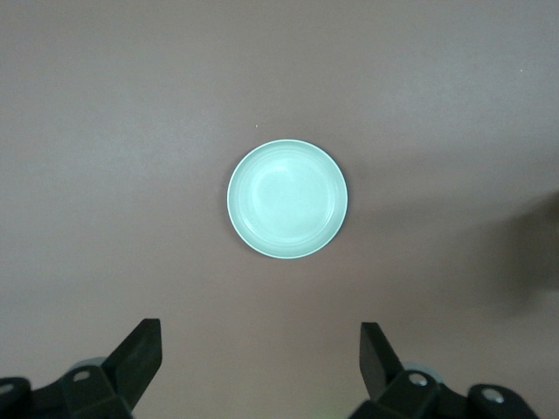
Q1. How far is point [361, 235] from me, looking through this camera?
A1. approx. 549 mm

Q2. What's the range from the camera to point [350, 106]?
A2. approx. 518 mm

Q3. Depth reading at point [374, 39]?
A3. approx. 500 mm

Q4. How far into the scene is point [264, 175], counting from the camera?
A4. approx. 535 mm

